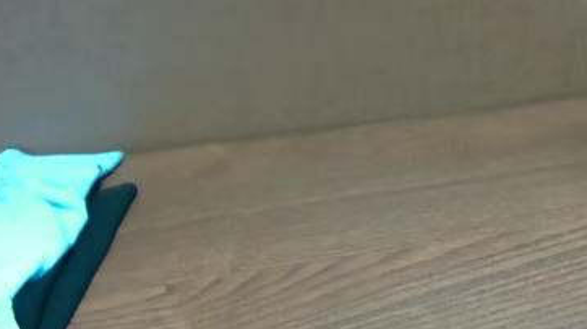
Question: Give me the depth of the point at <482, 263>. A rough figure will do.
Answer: 37 cm

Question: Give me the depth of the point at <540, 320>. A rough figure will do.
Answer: 31 cm

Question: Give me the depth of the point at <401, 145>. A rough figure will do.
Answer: 57 cm

